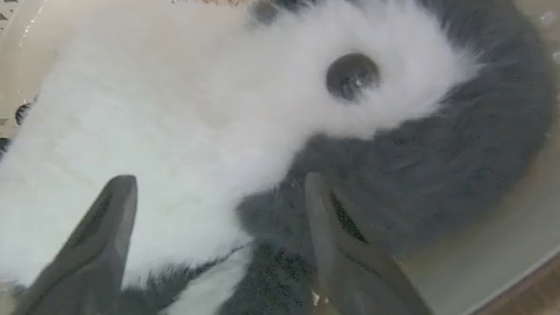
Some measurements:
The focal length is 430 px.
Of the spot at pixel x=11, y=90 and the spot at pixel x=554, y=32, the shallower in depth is the spot at pixel x=554, y=32.
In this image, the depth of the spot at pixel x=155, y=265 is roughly 14.0cm.
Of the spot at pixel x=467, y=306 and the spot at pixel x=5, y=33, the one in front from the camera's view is the spot at pixel x=467, y=306.
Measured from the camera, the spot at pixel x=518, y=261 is 12.2cm away.
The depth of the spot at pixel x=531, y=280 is 11.6cm.
